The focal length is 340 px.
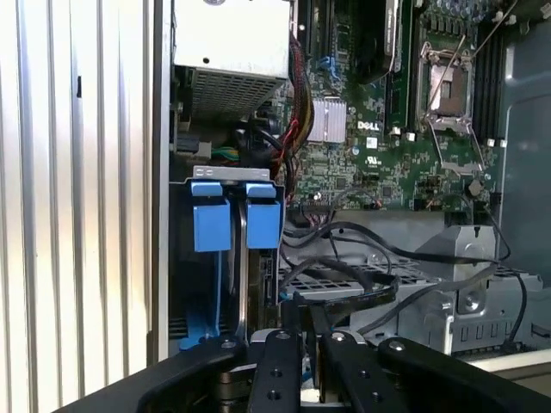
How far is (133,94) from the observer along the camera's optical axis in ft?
1.070

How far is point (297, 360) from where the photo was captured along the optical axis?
3.73 inches

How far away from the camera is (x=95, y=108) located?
0.314 m

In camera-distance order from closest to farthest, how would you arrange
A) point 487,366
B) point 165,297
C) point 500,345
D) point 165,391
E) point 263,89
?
point 165,391, point 165,297, point 263,89, point 487,366, point 500,345

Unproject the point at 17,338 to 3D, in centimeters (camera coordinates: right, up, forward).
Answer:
(-23.0, -11.4, 30.2)

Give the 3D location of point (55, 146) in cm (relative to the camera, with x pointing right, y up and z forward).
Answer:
(-19.8, 5.8, 30.4)

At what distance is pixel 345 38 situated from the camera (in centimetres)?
35.2

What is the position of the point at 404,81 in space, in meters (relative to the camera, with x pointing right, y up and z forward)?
(0.133, 0.134, 0.350)

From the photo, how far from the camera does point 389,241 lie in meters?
0.402

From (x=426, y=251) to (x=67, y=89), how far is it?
1.241 feet

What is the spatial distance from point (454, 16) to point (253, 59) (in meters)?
0.328

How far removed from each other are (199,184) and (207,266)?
16.8 centimetres

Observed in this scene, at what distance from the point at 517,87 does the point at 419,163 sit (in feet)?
0.521

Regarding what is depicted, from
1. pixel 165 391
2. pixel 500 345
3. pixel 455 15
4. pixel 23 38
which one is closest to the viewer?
pixel 165 391

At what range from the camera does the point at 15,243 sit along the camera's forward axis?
0.975 ft

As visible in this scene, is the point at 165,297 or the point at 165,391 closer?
the point at 165,391

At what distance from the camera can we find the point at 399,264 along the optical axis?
1.225 ft

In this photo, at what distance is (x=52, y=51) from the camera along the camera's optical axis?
0.976ft

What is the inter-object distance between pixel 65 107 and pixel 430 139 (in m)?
0.380

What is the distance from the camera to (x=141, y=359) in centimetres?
33.6

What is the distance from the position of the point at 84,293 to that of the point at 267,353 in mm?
284

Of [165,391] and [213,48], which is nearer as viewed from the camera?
[165,391]

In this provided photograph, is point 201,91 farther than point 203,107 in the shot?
No
